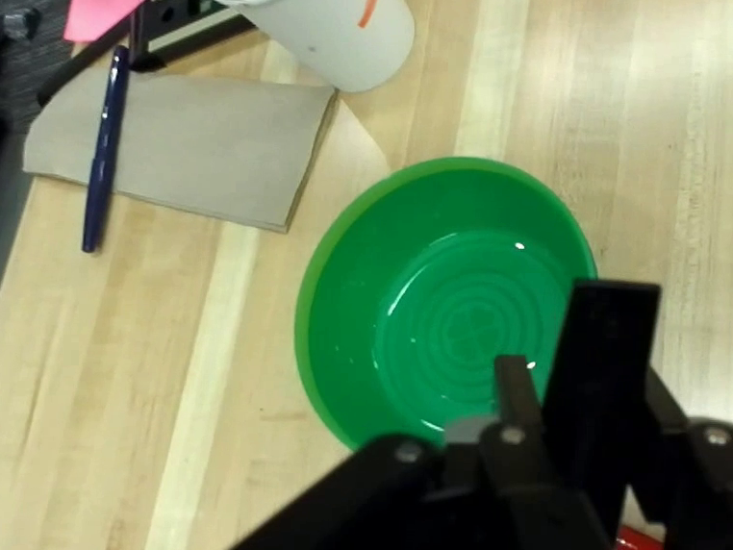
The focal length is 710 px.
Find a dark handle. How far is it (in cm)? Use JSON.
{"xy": [101, 154], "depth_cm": 43.7}
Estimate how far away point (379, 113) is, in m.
0.371
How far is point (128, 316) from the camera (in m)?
0.412
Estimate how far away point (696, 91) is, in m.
0.301
